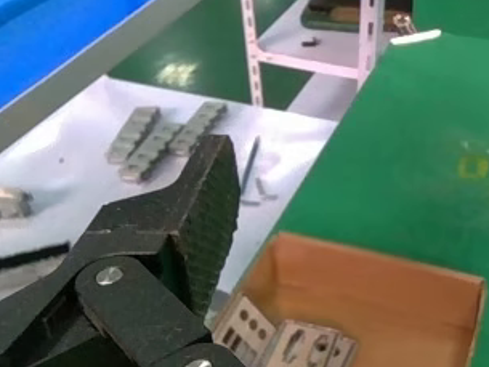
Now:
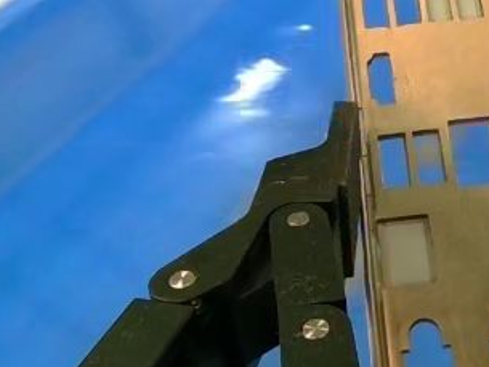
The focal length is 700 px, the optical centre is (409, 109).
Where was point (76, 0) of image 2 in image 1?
out of view
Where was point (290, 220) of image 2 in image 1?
on the gripper
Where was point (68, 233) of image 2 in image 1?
out of view
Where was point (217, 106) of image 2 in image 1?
out of view
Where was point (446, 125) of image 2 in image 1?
out of view
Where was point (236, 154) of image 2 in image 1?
out of view
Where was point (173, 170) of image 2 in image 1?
out of view
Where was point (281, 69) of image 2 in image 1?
out of view
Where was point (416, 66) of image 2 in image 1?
out of view
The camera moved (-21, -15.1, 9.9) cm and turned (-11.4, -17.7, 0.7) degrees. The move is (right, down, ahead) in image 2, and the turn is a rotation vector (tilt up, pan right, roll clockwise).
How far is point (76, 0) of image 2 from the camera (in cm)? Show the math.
Match in image 1: out of view, so can't triangulate
Estimated depth ≈ 29.7 cm
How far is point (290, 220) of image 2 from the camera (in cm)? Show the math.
Match in image 1: it moves with the camera, so can't triangulate
Estimated depth ≈ 11.8 cm
